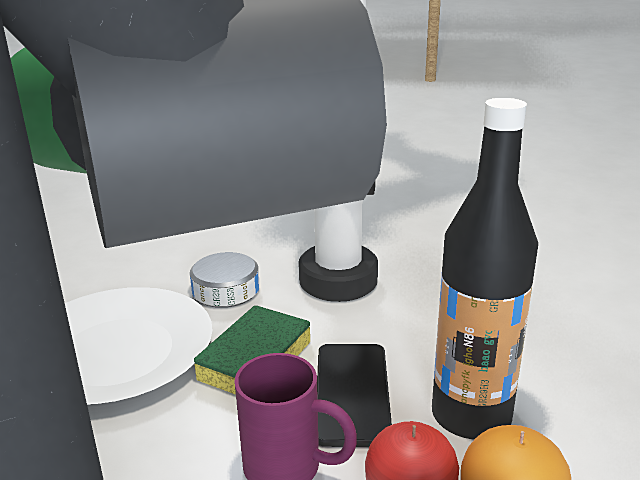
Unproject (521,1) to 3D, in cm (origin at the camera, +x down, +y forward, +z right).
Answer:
(-106.0, 298.3, 89.6)

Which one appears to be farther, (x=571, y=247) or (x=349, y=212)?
(x=571, y=247)

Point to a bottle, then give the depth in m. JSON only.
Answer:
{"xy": [486, 286], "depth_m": 0.537}

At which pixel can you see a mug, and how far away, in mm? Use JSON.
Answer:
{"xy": [284, 425], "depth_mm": 527}

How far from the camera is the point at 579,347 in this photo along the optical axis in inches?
28.75

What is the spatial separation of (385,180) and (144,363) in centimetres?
58.9

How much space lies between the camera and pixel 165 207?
0.24m

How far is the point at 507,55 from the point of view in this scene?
201.9 centimetres

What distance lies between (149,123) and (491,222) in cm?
35.9

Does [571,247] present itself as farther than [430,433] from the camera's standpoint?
Yes

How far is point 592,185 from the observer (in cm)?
112.7

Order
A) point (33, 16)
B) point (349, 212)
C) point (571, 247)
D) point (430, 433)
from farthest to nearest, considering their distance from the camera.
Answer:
point (571, 247) > point (349, 212) > point (430, 433) > point (33, 16)

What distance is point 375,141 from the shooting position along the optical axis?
0.26 metres

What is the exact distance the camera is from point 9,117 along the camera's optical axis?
0.688 ft

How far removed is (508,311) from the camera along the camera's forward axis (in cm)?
54.8

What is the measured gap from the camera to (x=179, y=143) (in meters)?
0.23

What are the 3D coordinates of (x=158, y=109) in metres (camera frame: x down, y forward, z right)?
(-0.043, 0.221, -0.053)

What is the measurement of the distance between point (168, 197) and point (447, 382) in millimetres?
425

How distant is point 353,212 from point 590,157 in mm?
658
